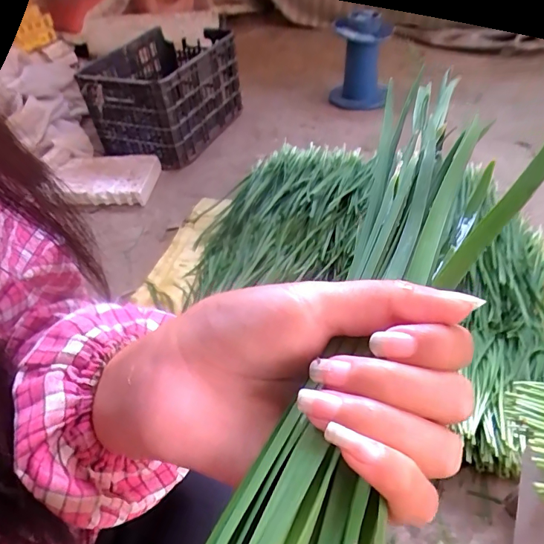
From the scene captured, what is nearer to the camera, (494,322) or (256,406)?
(256,406)

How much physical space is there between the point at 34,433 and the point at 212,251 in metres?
0.940

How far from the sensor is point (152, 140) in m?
1.432

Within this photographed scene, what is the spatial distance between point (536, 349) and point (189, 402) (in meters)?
0.883

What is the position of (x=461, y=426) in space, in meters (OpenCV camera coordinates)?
(0.289, 0.234, 0.661)

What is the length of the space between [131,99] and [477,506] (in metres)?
1.332

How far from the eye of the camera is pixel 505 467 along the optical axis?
2.099 feet

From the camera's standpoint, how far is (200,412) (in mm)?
131

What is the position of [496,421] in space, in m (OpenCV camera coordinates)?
(0.345, 0.229, 0.669)

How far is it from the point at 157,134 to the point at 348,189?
0.666 metres

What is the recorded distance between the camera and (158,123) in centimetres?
137.3

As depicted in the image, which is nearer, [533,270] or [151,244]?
[533,270]

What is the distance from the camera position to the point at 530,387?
0.453 m

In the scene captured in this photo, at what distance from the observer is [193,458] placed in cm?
13.0

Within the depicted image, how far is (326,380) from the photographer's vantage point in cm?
12.3

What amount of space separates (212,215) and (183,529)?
1070 millimetres

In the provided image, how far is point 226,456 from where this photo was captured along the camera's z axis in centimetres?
12.8

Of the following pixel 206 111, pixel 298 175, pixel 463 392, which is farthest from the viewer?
pixel 206 111

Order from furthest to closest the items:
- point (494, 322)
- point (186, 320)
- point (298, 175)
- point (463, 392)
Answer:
point (298, 175) > point (494, 322) > point (186, 320) > point (463, 392)

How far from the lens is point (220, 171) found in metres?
1.443

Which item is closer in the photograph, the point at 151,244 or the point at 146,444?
the point at 146,444

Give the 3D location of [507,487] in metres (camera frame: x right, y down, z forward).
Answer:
(0.359, 0.328, 0.662)

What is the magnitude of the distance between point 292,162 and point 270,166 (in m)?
0.113
